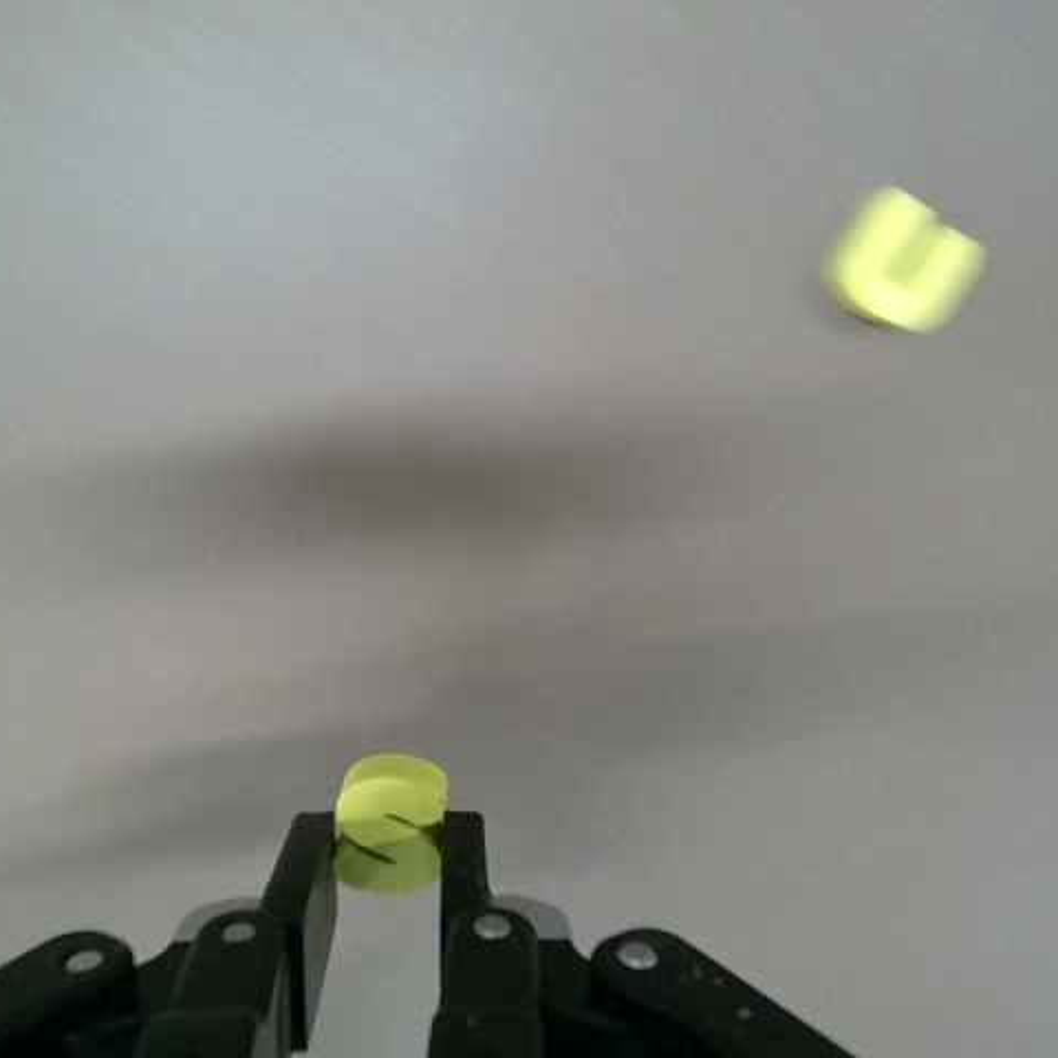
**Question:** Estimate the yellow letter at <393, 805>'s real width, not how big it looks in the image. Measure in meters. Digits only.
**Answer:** 0.018

